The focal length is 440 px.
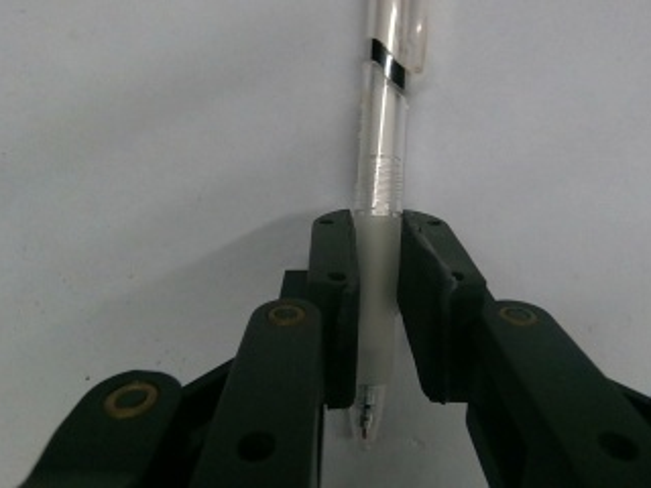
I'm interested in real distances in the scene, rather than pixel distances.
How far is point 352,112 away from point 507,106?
0.042m

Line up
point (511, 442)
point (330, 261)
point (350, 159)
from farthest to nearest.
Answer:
point (350, 159) > point (330, 261) > point (511, 442)

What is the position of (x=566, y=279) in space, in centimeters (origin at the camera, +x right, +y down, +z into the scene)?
(6.4, 1.0, 11.5)

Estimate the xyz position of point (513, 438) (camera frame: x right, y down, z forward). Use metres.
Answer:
(0.028, 0.028, 0.063)

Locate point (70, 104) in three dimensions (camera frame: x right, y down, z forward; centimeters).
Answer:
(-6.7, -3.6, 11.8)

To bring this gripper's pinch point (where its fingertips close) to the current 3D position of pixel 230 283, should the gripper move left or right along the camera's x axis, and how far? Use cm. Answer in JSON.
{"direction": "left", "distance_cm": 3.9}

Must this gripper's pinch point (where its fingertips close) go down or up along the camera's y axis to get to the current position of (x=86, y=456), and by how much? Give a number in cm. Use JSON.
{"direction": "down", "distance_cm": 1.7}

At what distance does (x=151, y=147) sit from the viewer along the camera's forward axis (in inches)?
4.61

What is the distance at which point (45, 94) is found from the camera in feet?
0.387

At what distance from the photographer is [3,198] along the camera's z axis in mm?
117

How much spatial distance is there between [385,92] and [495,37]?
4.5cm

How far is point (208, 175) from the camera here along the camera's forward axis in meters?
0.117

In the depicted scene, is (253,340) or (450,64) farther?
(450,64)

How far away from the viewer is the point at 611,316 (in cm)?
11.4

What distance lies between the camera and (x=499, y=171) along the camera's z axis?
115 millimetres

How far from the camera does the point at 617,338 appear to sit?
4.50 inches

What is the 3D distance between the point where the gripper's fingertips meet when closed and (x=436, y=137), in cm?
3.9

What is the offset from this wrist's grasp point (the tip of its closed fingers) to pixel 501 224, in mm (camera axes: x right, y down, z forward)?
(32, -13, 2)

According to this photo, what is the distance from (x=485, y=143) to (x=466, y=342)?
0.198 feet

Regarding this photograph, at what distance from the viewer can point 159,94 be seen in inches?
4.63

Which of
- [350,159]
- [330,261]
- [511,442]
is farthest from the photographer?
[350,159]

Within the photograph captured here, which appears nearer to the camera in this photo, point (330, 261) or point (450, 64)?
point (330, 261)

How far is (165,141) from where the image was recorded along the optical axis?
0.117 meters

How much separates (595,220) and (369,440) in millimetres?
83

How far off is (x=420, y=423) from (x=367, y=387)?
0.032m

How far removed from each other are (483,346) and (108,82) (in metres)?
0.112

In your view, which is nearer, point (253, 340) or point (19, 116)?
point (253, 340)
